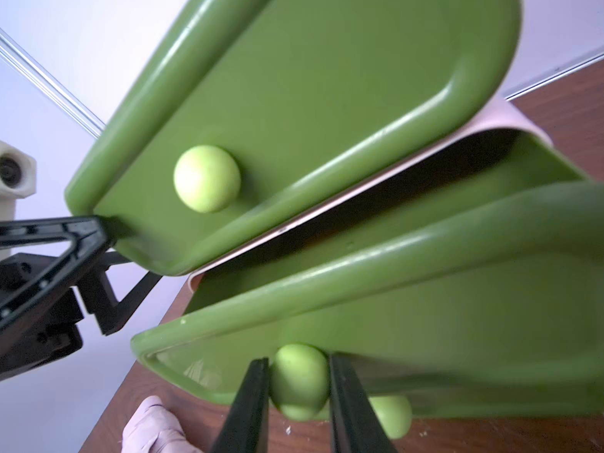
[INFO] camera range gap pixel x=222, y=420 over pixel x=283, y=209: 17.2 cm
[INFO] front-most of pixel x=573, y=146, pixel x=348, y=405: Pixel x=348, y=405
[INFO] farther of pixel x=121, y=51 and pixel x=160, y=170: Pixel x=121, y=51
